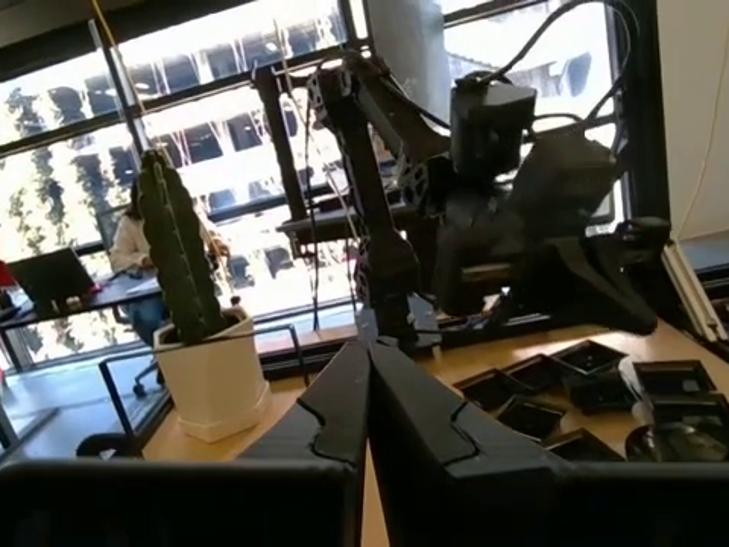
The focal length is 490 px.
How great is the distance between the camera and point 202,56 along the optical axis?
295.6 cm

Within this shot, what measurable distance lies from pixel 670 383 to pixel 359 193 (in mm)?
420

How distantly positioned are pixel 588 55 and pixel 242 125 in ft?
6.840

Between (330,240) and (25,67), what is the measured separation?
281.6 centimetres

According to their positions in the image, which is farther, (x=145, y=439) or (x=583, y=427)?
(x=145, y=439)

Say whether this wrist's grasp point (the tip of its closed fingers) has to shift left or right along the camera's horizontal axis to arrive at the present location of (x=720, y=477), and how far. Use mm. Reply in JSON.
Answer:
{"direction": "right", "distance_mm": 24}

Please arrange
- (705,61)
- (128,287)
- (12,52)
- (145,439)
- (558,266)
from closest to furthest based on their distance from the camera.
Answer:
(558,266), (145,439), (128,287), (705,61), (12,52)

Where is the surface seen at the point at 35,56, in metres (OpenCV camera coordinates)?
(-2.016, -1.329, 2.836)

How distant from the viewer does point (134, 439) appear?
2.015 ft

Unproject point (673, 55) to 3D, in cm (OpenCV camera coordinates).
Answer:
(142.0, -100.7, 239.4)

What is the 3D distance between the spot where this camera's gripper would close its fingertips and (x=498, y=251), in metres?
0.271

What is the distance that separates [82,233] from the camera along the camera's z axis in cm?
313.3

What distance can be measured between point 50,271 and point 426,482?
240.0 centimetres

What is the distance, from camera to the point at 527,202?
38.2 cm

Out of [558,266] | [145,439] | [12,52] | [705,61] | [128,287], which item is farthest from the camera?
[12,52]

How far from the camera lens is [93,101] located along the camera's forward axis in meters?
2.977

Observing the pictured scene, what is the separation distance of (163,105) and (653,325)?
3257 mm

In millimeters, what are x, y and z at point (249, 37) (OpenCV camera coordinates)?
(-698, -1430, 2930)

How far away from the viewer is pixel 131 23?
2.803 metres

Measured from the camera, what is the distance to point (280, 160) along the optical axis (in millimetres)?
1290

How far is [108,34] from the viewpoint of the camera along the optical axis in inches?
110.23

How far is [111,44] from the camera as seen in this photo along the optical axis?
2.849 meters

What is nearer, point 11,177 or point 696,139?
point 696,139

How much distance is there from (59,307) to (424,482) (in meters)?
2.315

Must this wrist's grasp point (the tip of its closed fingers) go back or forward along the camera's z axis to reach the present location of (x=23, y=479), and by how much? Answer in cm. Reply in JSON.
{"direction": "back", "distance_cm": 7.8}

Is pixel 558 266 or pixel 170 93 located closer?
pixel 558 266

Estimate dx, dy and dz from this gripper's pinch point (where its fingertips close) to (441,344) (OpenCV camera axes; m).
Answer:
(0.110, 0.083, 0.622)
